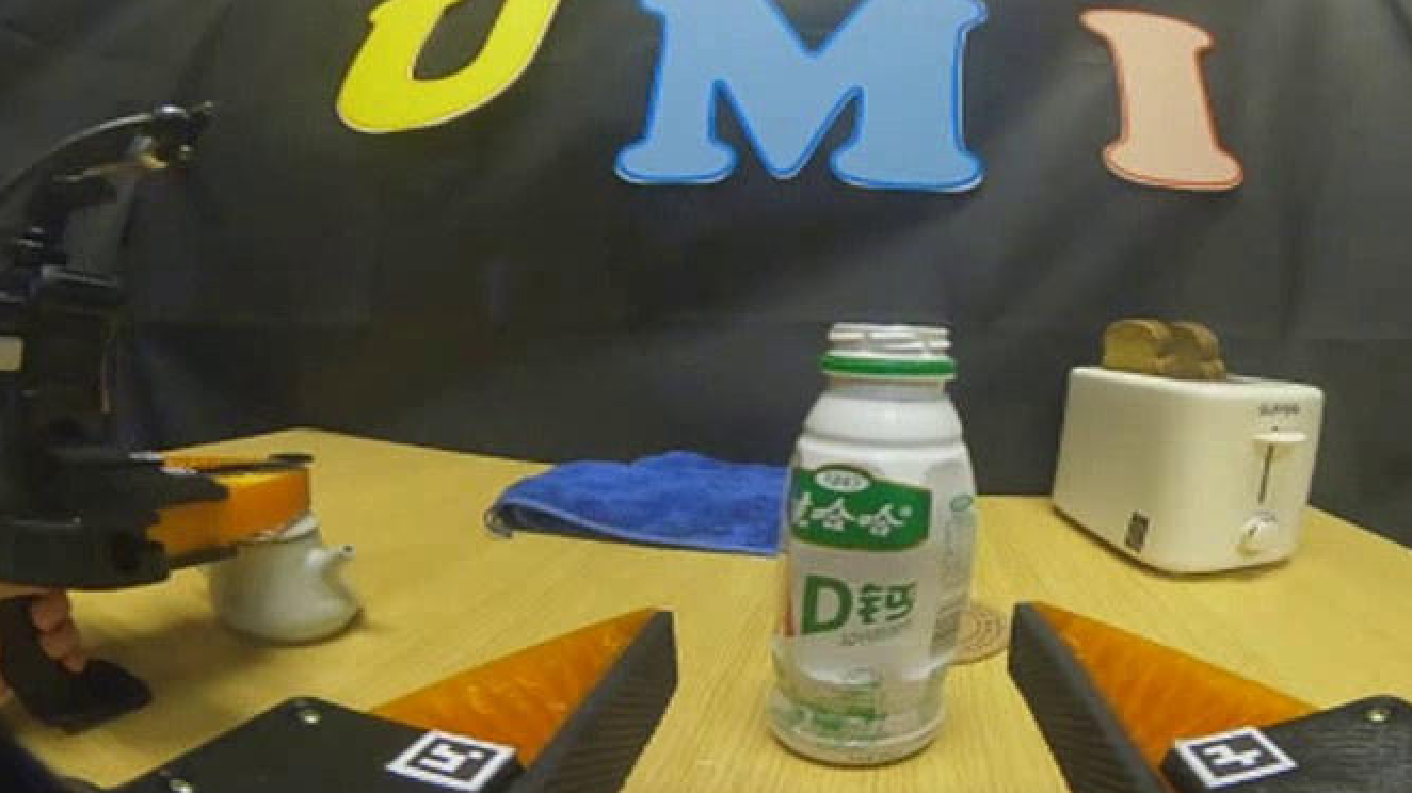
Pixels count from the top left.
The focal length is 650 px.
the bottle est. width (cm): 6
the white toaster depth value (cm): 37
